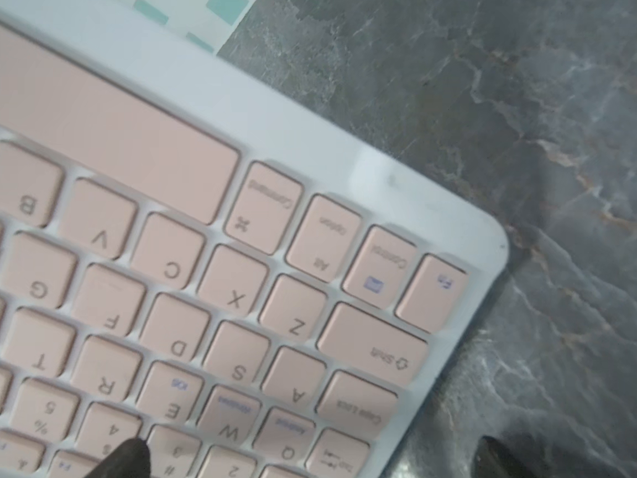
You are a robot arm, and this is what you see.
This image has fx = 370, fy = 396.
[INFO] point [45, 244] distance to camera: 3.6 inches
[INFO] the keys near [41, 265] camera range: 3.6 inches
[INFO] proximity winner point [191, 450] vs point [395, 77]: point [191, 450]
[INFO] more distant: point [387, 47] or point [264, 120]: point [387, 47]
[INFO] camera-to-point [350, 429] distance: 4.2 inches
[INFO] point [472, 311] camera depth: 4.0 inches
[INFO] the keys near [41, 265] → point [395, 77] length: 5.3 inches
